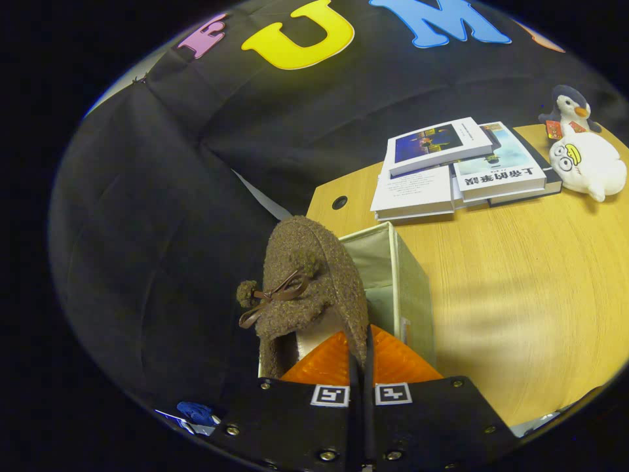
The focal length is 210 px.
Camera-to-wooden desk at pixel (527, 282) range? Roughly 17.8 cm.
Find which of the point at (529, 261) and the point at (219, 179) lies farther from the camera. The point at (219, 179).
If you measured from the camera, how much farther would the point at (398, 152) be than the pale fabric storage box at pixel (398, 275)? Roughly 23.1 cm.
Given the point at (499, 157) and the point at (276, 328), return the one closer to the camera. The point at (276, 328).
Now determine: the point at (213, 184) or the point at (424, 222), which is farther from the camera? The point at (213, 184).
